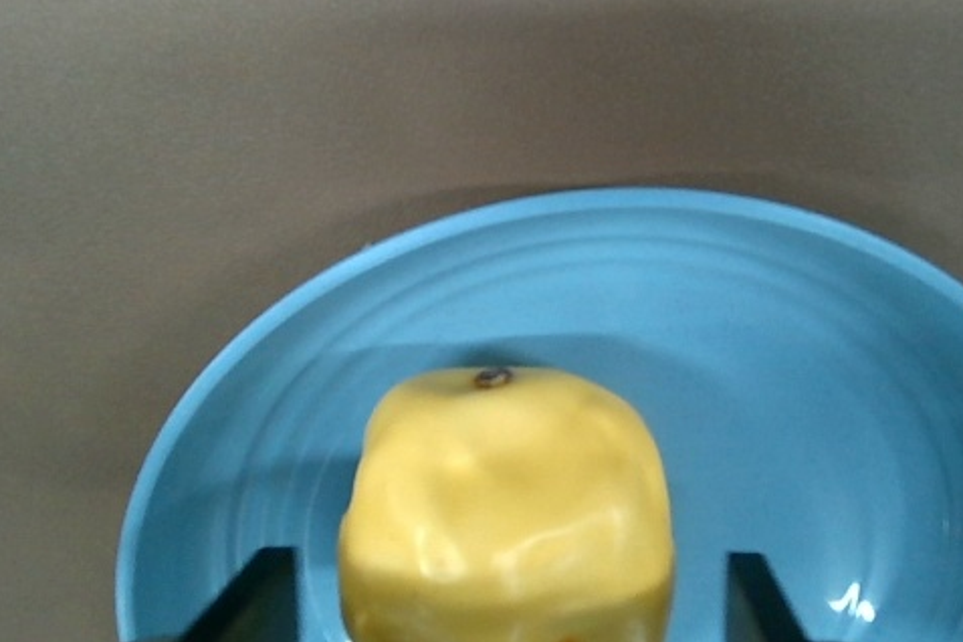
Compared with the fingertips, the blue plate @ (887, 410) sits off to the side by 7.6 centimetres to the right.
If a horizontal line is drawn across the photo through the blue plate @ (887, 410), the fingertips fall below it.
